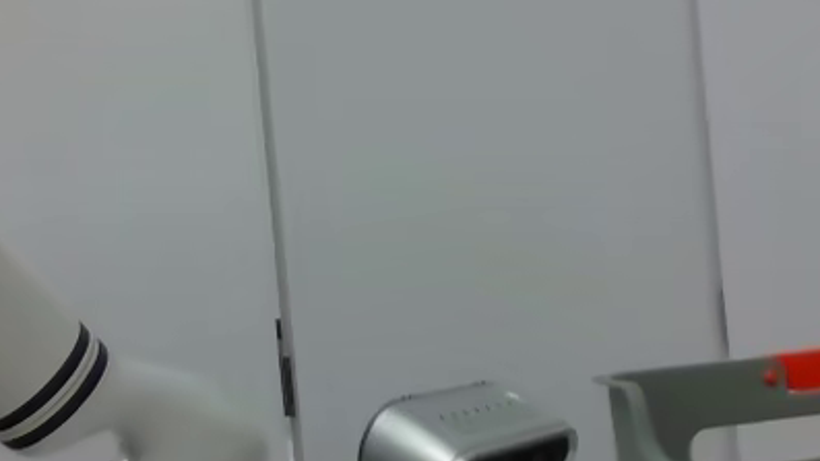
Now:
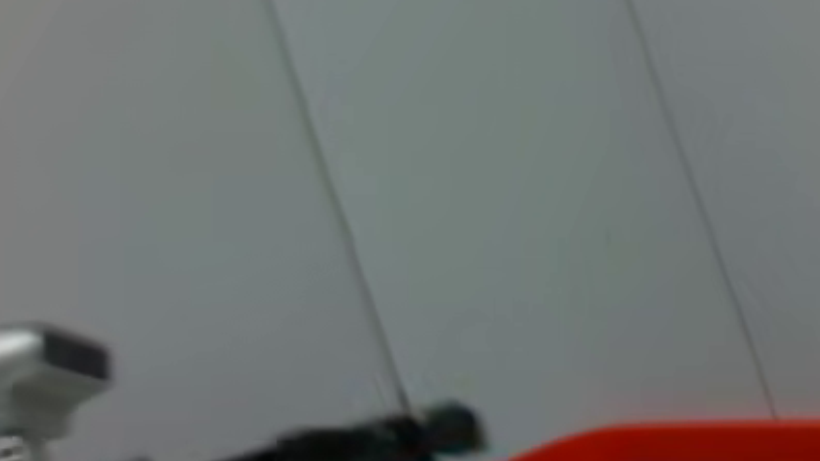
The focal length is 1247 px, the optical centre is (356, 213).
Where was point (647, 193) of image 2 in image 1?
out of view
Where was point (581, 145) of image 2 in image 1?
out of view
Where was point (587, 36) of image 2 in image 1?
out of view
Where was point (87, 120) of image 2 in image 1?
out of view
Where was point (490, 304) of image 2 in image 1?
out of view
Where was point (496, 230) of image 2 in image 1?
out of view
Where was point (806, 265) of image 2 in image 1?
out of view
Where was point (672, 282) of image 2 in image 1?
out of view
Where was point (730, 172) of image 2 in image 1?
out of view
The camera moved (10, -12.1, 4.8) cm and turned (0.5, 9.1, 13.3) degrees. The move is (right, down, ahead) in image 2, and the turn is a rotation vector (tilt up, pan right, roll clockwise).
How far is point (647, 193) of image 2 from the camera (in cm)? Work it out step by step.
Same point in image 1: out of view, so can't triangulate
Estimated depth ≈ 67.8 cm
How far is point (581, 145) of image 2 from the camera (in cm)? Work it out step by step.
Same point in image 1: out of view, so can't triangulate
Estimated depth ≈ 71.5 cm
